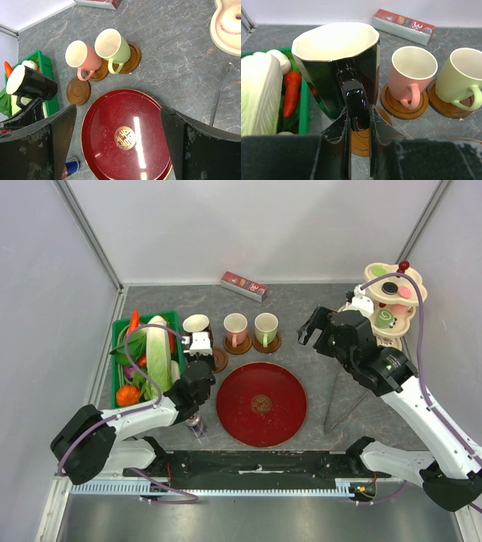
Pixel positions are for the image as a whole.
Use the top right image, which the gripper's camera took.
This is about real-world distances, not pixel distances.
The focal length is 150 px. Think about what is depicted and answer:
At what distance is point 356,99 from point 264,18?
2.093 ft

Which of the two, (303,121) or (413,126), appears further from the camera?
(413,126)

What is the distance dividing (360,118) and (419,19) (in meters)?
0.543

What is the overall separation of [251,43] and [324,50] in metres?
0.480

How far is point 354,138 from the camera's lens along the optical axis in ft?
0.942

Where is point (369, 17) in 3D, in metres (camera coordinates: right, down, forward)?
(0.020, -0.264, 0.526)

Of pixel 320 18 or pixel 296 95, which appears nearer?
pixel 296 95

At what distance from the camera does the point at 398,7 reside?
1.639 ft

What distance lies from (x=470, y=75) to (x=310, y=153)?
0.359m

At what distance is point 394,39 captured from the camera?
47.7 cm

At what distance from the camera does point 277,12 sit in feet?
1.721

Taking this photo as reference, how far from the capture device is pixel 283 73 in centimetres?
33.0

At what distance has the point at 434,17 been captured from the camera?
0.519m

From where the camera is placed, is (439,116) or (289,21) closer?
(439,116)

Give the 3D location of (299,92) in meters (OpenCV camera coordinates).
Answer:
(-0.140, 0.004, 0.320)

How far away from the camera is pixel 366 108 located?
10.7 centimetres

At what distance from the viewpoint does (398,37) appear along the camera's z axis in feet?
1.589
